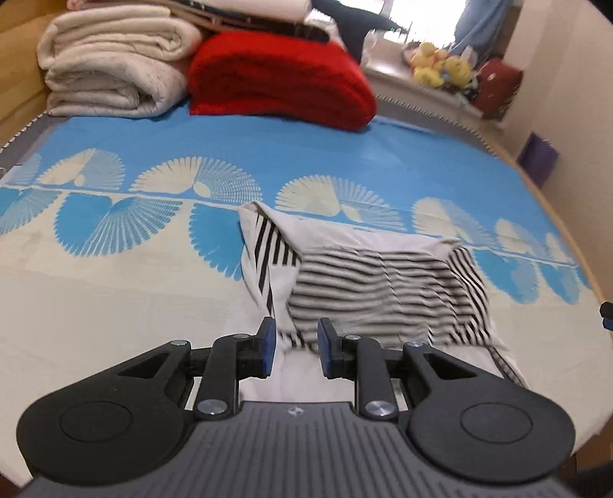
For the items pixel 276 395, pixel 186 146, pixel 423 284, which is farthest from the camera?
pixel 186 146

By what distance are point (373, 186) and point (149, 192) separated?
0.50m

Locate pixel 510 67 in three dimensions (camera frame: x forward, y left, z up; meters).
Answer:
(0.981, -1.145, 1.040)

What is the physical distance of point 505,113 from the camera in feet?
3.87

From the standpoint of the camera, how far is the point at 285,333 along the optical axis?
369mm

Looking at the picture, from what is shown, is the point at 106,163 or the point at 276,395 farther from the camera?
the point at 106,163

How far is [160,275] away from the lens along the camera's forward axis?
0.39 meters

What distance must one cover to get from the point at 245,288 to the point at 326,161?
16.76 inches

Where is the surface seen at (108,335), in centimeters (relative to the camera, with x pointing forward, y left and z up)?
(31.0, 26.3, -10.6)

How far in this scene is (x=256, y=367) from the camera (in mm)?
95

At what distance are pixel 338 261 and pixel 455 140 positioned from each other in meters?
1.04

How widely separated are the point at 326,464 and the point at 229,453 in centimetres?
1.9

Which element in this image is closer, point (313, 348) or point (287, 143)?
point (313, 348)

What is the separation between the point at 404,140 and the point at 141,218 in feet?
2.82

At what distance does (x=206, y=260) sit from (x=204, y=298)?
6.8 centimetres

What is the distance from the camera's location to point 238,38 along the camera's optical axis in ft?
2.01

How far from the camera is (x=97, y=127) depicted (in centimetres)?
61.5

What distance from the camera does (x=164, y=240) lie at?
430 millimetres

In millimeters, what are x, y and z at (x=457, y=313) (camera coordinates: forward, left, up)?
(415, -255, -94)

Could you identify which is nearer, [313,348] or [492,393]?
[492,393]

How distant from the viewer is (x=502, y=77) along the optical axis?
1034 mm

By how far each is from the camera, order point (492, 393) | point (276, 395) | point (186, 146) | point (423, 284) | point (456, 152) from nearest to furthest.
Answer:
point (492, 393) → point (276, 395) → point (423, 284) → point (186, 146) → point (456, 152)

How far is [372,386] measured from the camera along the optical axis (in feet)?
0.23
